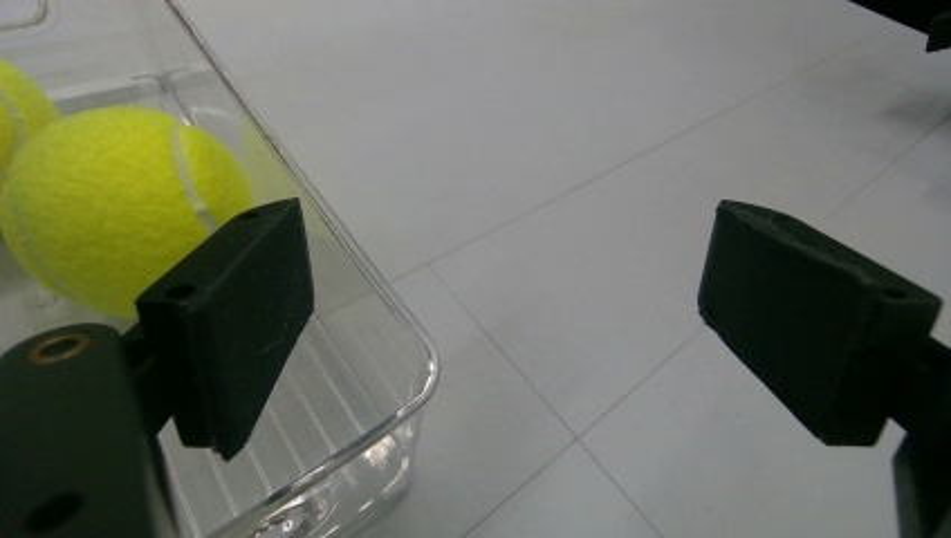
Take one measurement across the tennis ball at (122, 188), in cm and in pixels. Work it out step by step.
True size ~ 6.1 cm
Endpoints: (31, 274), (190, 125)
Size in the image = sqrt((190 - 31)**2 + (274 - 125)**2) = 218 px
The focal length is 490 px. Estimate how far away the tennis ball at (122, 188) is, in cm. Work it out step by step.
Distance = focal length * true size / size in the image = 490 * 6.1 / 218 = 13.7 cm
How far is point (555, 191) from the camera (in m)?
0.246
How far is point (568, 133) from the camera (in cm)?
27.9
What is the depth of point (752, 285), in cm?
8.5
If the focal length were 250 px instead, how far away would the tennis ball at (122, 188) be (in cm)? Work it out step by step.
Distance = focal length * true size / size in the image = 250 * 6.1 / 218 = 7.0 cm
